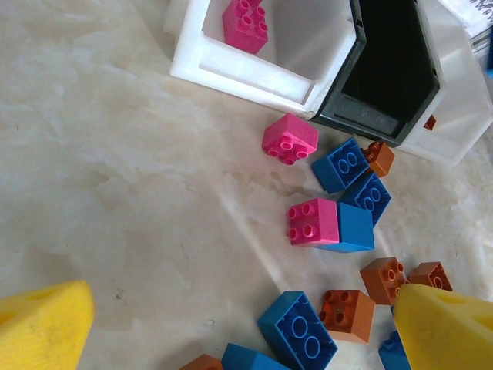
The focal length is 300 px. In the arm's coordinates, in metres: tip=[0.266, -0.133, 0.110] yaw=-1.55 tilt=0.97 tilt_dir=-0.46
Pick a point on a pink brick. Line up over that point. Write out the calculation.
Pink brick: at (313, 225)
Where the gripper would land: (146, 299)
Error right in the image: about 0.106 m
Error up in the image: about 0.052 m
Image right, in the arm's axes = (cos(yaw), sin(yaw)) = (cos(-1.55), sin(-1.55)) = (0.021, -1.000)
Image up, in the arm's axes = (-sin(yaw), cos(yaw)) = (1.000, 0.021)
Move = error right * image right + error up * image up = 0.106 * (0.021, -1.000) + 0.052 * (1.000, 0.021) = (0.054, -0.105) m
Goal = tip + move = (0.266, -0.133) + (0.054, -0.105) = (0.320, -0.238) m
Distance to move = sqrt(0.054^2 + (-0.105)^2) = 0.118 m
Lined up already (within 0.02 m)? 0.118 >= 0.02, so no
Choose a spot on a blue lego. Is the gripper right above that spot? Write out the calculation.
Blue lego: at (293, 331)
Where the gripper would land: (146, 299)
Error right in the image: about 0.094 m
Error up in the image: about -0.019 m
Image right, in the arm's axes = (cos(yaw), sin(yaw)) = (cos(-1.55), sin(-1.55)) = (0.021, -1.000)
Image up, in the arm's axes = (-sin(yaw), cos(yaw)) = (1.000, 0.021)
Move = error right * image right + error up * image up = 0.094 * (0.021, -1.000) + (-0.019) * (1.000, 0.021) = (-0.017, -0.094) m
Goal = tip + move = (0.266, -0.133) + (-0.017, -0.094) = (0.249, -0.227) m
Distance to move = sqrt((-0.017)^2 + (-0.094)^2) = 0.096 m
Lined up (within 0.02 m)? 0.096 >= 0.02, so no
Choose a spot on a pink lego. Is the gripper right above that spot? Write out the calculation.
Pink lego: at (245, 27)
Where the gripper would land: (146, 299)
Error right in the image: about 0.046 m
Error up in the image: about 0.206 m
Image right, in the arm's axes = (cos(yaw), sin(yaw)) = (cos(-1.55), sin(-1.55)) = (0.021, -1.000)
Image up, in the arm's axes = (-sin(yaw), cos(yaw)) = (1.000, 0.021)
Move = error right * image right + error up * image up = 0.046 * (0.021, -1.000) + 0.206 * (1.000, 0.021) = (0.207, -0.042) m
Goal = tip + move = (0.266, -0.133) + (0.207, -0.042) = (0.473, -0.175) m
Distance to move = sqrt(0.207^2 + (-0.042)^2) = 0.211 m
Lined up (within 0.02 m)? 0.211 >= 0.02, so no
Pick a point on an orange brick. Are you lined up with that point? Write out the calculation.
Orange brick: at (348, 310)
Where the gripper would land: (146, 299)
Error right in the image: about 0.137 m
Error up in the image: about -0.006 m
Image right, in the arm's axes = (cos(yaw), sin(yaw)) = (cos(-1.55), sin(-1.55)) = (0.021, -1.000)
Image up, in the arm's axes = (-sin(yaw), cos(yaw)) = (1.000, 0.021)
Move = error right * image right + error up * image up = 0.137 * (0.021, -1.000) + (-0.006) * (1.000, 0.021) = (-0.003, -0.137) m
Goal = tip + move = (0.266, -0.133) + (-0.003, -0.137) = (0.263, -0.270) m
Distance to move = sqrt((-0.003)^2 + (-0.137)^2) = 0.137 m
Lined up (within 0.02 m)? 0.137 >= 0.02, so no
